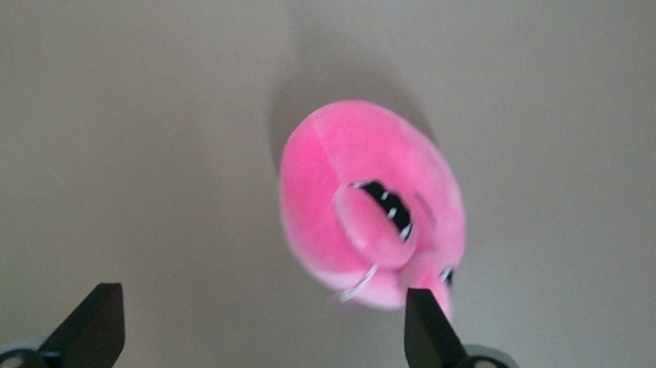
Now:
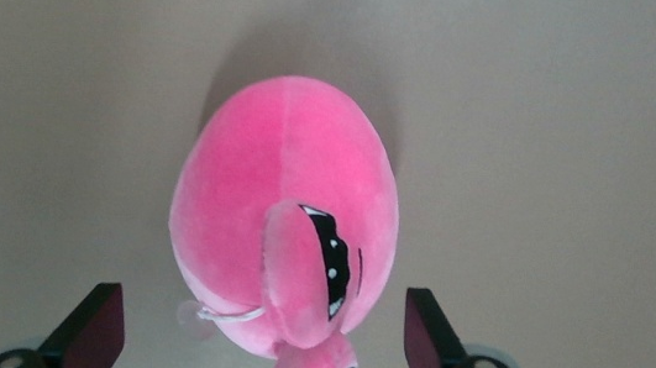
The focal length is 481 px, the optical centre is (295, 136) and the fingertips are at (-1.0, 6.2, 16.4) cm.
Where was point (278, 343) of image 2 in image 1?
[398, 282]
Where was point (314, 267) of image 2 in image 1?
[374, 212]
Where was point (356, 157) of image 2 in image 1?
[380, 136]
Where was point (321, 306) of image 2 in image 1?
[392, 234]
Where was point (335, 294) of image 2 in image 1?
[402, 224]
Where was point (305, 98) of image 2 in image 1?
[327, 119]
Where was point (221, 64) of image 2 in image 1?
[269, 131]
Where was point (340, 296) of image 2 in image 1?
[407, 224]
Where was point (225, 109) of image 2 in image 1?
[284, 158]
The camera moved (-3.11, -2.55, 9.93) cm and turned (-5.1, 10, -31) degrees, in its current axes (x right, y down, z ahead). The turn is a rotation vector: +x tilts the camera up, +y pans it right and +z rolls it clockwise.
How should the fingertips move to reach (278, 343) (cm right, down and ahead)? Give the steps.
Match in image 1: (398, 282)
Lens distortion: small
With the camera's turn undone = (398, 282) rotated by (5.1, -10, 31) degrees = (240, 246)
Parallax in y = 246 - 343 = -97 px
Pixels from centre = 246 - 136 = 110 px
Depth = (focal length * move down - pixels from centre * move ahead) / parallax = (481 * (-2.55) - 110 * 9.93) / (-97) = (-1226.55 - 1092.3) / (-97) = -2318.85 / (-97) = 23.9 cm
Right of the camera = (x - centre x) * depth / focal length = (278 - 295) * 23.9 / 481 = -0.8 cm
Down from the camera = (y - centre y) * depth / focal length = (343 - 136) * 23.9 / 481 = 10.3 cm
Offset = (right, down, depth) - fingertips = (-0.8, 10.3, 23.9) - (-1.0, 6.2, 16.4) = (0.2, 4.1, 7.5) cm
Between the fingers? no
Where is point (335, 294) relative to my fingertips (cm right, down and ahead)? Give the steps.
Match in image 1: (402, 224)
Lens distortion: small
With the camera's turn undone = (402, 224) rotated by (5.1, -10, 31) degrees = (272, 201)
Parallax in y = 201 - 294 = -93 px
Pixels from centre = 201 - 136 = 65 px
Depth = (focal length * move down - pixels from centre * move ahead) / parallax = (481 * (-2.55) - 65 * 9.93) / (-93) = (-1226.55 - 645.45) / (-93) = -1872 / (-93) = 20.1 cm
Right of the camera = (x - centre x) * depth / focal length = (335 - 295) * 20.1 / 481 = 1.7 cm
Down from the camera = (y - centre y) * depth / focal length = (294 - 136) * 20.1 / 481 = 6.6 cm
Offset = (right, down, depth) - fingertips = (1.7, 6.6, 20.1) - (-1.0, 6.2, 16.4) = (2.7, 0.4, 3.7) cm
Between the fingers? no
